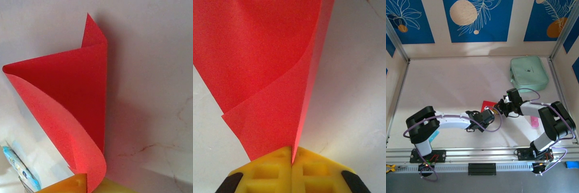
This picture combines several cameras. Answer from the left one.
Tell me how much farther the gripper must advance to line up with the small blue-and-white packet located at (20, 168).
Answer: Around 27.4 centimeters to go.
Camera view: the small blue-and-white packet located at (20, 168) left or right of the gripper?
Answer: My answer: left.
